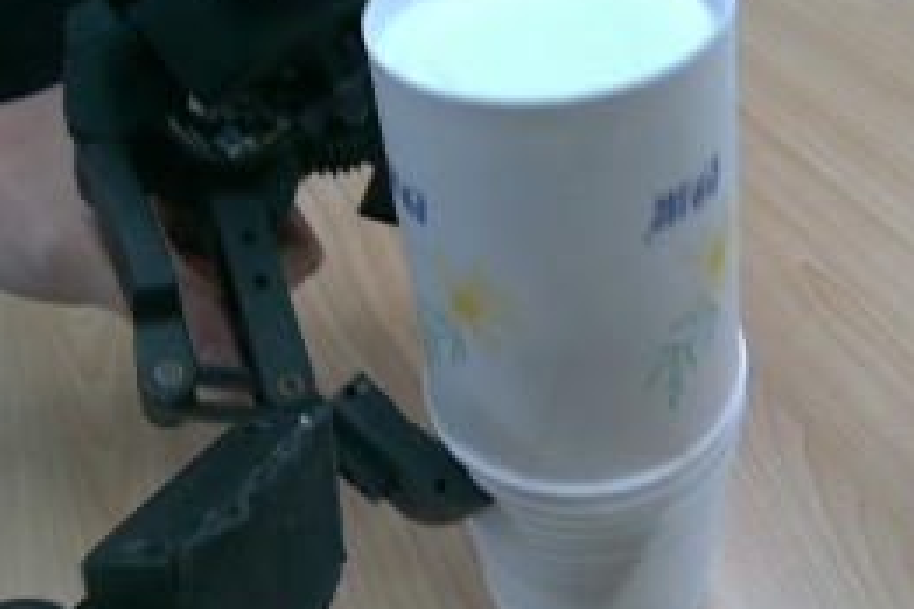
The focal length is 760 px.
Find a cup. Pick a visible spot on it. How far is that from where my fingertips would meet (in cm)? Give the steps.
Where the fingertips would meet: at (629, 439), depth ≈ 11.2 cm
Cup: at (527, 229), depth ≈ 10.8 cm
Ahead = object depth - fingertip depth = 10.8 - 11.2 = -0.4 cm
Right of the fingertips ≈ -1.5 cm
Down from the fingertips ≈ -3.0 cm
Total distance = √(ahead² + right² + down²) = √((-0.4)² + (-1.5)² + (-3.0)²) = 3.4 cm
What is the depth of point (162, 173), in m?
0.16
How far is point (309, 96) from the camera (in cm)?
16.7
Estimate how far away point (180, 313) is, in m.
0.15
